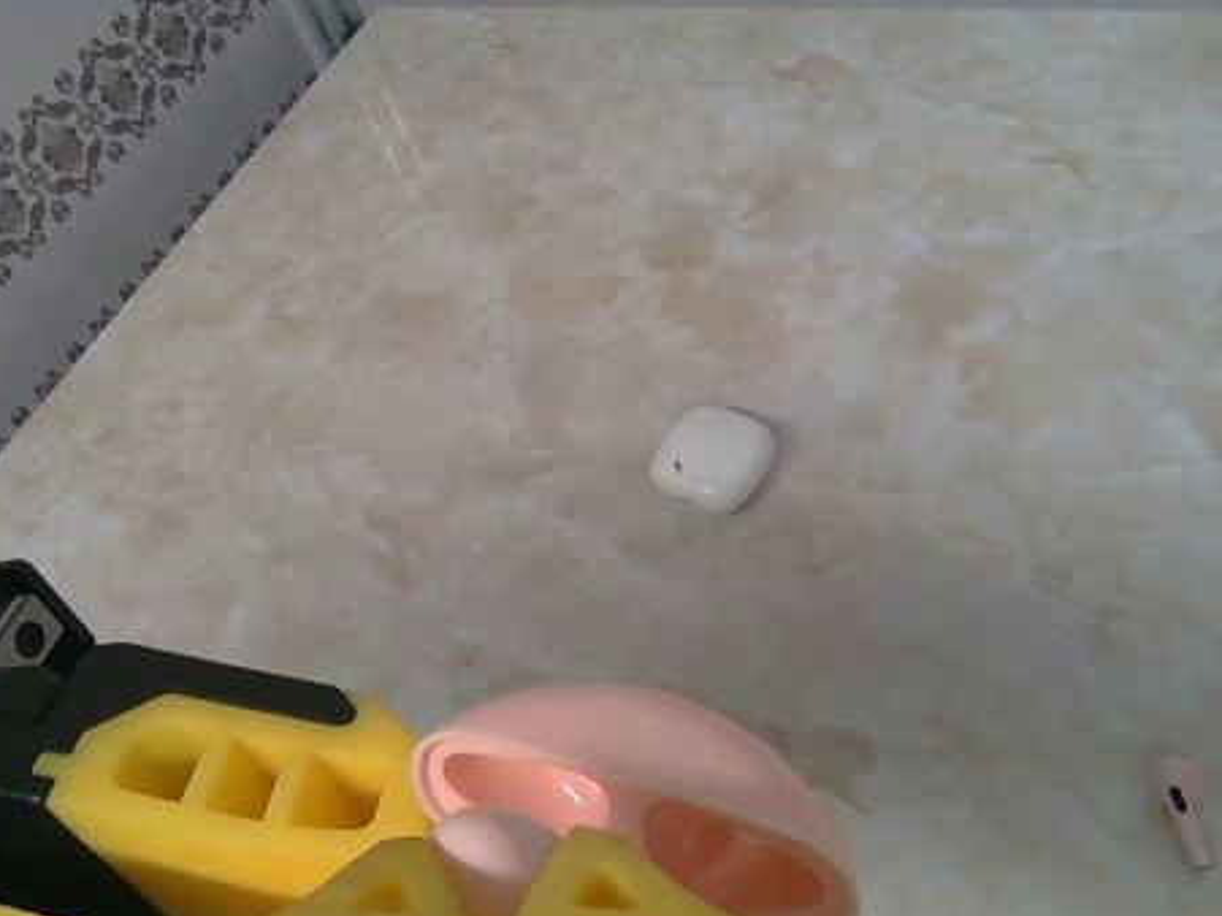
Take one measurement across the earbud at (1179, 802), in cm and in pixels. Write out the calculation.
True size ≈ 2.8 cm
Opposite edges: (1175, 758), (1184, 855)
Apparent size = √((1184 − 1175)² + (855 − 758)²) = 97 px
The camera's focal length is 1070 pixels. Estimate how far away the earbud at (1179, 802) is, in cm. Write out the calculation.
Distance from the camera = focal length × true size ÷ apparent size = 1070 × 2.8 ÷ 97 = 30.9 cm
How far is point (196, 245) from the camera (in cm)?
70.9
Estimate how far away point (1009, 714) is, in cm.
35.9
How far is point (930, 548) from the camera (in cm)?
40.3
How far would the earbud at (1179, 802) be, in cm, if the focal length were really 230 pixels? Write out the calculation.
Distance from the camera = focal length × true size ÷ apparent size = 230 × 2.8 ÷ 97 = 6.6 cm
